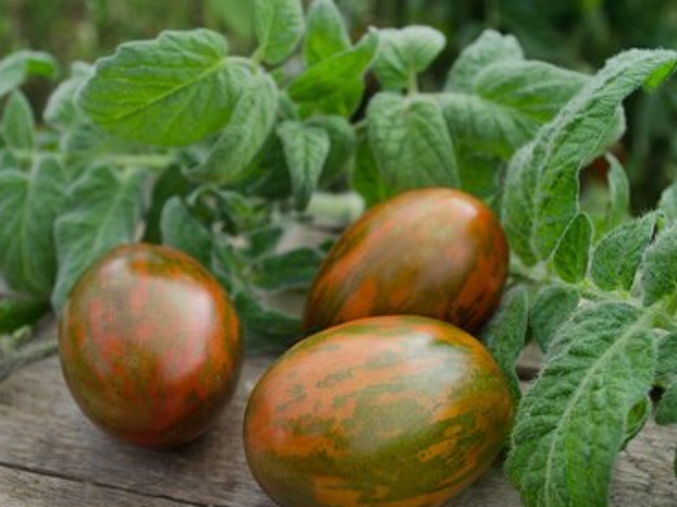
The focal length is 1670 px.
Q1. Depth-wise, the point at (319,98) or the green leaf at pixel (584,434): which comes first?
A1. The green leaf at pixel (584,434), it seems.

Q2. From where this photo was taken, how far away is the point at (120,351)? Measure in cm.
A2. That's 41 cm.

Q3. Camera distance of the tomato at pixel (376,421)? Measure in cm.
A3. 37 cm or so.

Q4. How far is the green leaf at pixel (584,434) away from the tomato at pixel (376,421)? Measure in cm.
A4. My estimate is 5 cm.

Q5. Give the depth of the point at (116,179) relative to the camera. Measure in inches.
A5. About 19 in.

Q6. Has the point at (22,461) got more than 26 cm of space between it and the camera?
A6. yep

